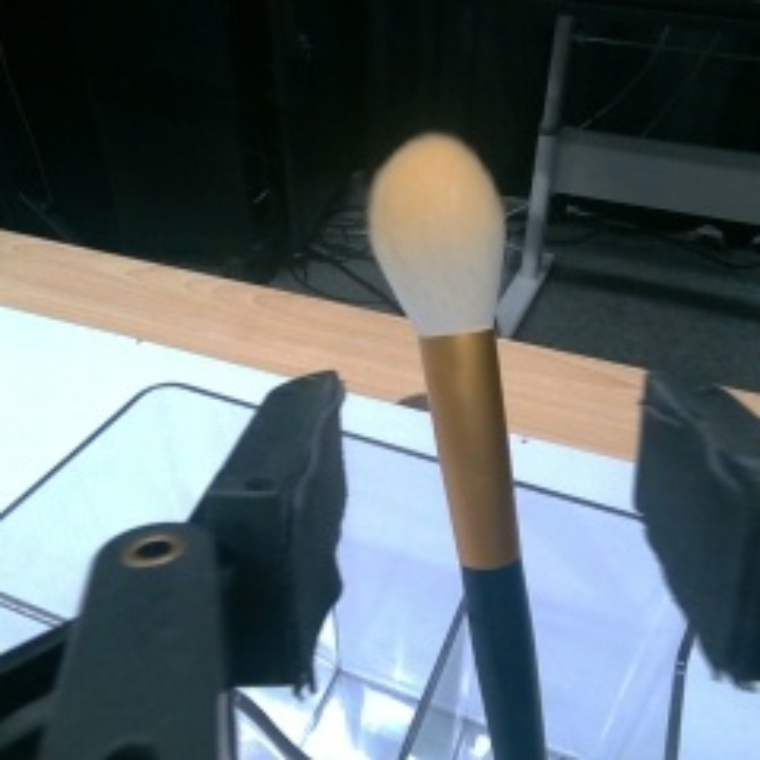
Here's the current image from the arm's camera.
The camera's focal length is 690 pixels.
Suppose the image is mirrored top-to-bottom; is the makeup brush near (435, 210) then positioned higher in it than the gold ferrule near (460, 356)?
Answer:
No
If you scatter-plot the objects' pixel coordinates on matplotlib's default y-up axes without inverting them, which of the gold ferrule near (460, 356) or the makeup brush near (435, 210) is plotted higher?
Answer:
The gold ferrule
